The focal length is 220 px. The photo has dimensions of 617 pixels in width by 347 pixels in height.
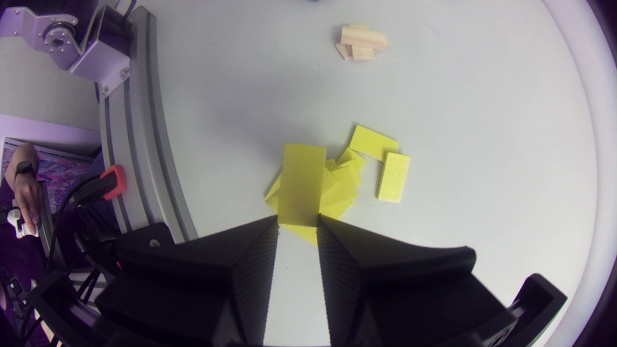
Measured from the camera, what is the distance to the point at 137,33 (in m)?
0.172

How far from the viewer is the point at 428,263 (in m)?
0.048

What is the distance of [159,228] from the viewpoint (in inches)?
6.21

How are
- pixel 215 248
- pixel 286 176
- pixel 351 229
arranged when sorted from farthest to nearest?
1. pixel 286 176
2. pixel 351 229
3. pixel 215 248

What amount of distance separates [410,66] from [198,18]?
248 mm

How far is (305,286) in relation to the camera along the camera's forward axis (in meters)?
0.189

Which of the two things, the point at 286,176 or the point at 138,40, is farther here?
the point at 138,40

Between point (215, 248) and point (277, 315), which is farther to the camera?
point (277, 315)

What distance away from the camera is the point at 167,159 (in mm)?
192

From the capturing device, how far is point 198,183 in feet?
0.655

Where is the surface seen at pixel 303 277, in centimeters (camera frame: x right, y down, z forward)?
(0.4, 10.9, 18.9)

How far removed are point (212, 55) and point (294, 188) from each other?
0.172 meters

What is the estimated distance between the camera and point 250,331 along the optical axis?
0.215ft

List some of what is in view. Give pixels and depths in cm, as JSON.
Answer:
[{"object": "yellow brick", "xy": [301, 183], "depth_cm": 12.8}]

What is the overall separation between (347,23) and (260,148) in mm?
155

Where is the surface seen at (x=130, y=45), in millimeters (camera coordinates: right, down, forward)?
(-197, -136, 171)

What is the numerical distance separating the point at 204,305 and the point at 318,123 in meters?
0.169

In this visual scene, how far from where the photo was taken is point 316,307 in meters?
0.188
